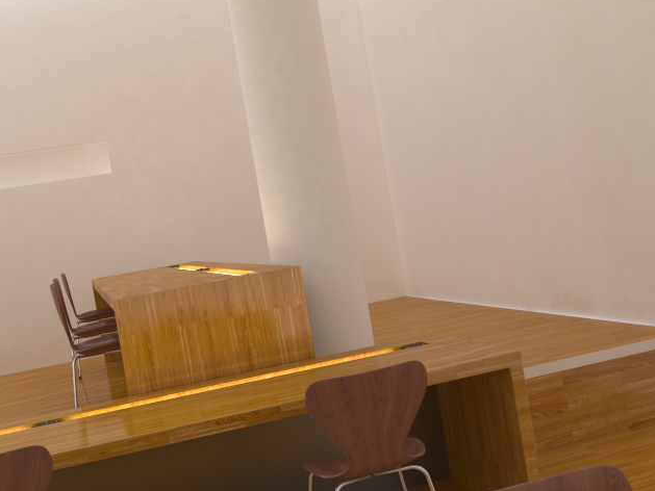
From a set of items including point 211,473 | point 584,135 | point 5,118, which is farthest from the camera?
point 5,118

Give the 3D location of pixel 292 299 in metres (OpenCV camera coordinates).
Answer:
(-0.14, 0.22, 3.77)

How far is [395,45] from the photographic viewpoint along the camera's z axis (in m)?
7.09

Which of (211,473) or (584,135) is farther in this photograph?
(584,135)

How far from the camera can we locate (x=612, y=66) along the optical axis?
14.7ft

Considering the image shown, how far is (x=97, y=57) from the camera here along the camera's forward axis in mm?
7119

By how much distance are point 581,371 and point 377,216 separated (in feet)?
12.4

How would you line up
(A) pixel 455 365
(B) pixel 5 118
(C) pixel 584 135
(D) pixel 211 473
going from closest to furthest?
(A) pixel 455 365
(D) pixel 211 473
(C) pixel 584 135
(B) pixel 5 118

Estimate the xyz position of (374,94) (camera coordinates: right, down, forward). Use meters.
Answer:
(0.39, -1.27, 7.71)

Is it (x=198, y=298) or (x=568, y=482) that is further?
(x=198, y=298)

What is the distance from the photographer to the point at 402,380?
2804mm

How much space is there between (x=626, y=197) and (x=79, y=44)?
14.5 ft

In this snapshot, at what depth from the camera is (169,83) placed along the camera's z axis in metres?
7.27

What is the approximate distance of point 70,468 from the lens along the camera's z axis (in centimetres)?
347

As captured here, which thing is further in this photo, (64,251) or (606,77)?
(64,251)

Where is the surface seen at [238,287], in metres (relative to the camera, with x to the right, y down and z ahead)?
(-0.36, 0.17, 3.71)

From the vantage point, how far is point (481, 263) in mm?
6287

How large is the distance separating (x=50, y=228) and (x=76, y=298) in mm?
568

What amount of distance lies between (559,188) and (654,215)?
2.73ft

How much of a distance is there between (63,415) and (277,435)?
84 centimetres

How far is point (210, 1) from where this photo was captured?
737 cm

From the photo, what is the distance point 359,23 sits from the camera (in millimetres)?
7707

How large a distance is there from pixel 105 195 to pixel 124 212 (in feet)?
0.65
